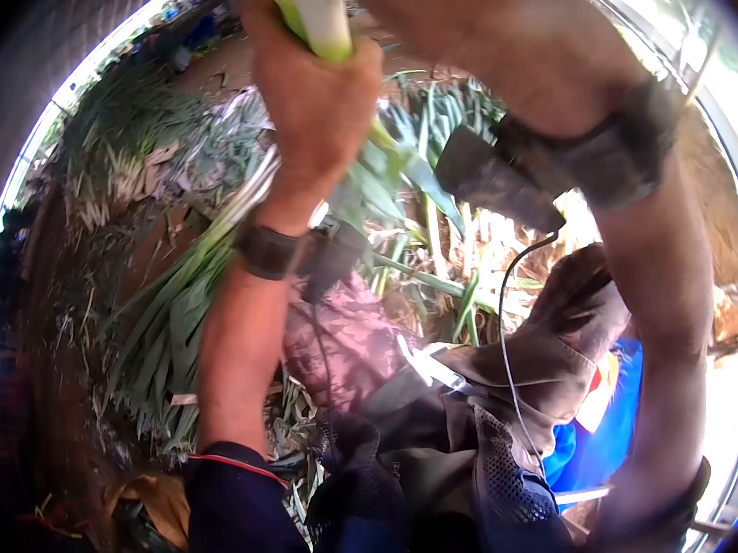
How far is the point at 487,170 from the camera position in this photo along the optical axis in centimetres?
9.4

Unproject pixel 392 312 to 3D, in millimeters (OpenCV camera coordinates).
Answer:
(66, 101, 781)

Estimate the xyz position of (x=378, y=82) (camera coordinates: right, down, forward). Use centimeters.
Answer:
(0.5, -11.0, 13.3)

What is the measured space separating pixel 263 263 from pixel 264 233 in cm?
2.0

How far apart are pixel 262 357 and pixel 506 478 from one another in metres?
0.282

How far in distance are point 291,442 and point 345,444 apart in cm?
50.2

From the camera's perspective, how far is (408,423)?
1.333 feet

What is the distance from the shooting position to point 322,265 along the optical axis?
0.218 metres

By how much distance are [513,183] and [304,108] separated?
0.115 m

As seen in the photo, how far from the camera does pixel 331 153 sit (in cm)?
15.8

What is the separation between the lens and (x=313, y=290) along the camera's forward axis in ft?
0.753

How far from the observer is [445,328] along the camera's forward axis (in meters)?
0.777

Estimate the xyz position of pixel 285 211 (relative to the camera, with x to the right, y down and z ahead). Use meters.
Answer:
(-0.054, -0.042, 0.173)

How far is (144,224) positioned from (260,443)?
1609 mm

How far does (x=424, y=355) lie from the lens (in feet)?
1.462

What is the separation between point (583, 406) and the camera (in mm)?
553

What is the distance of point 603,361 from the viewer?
0.577m
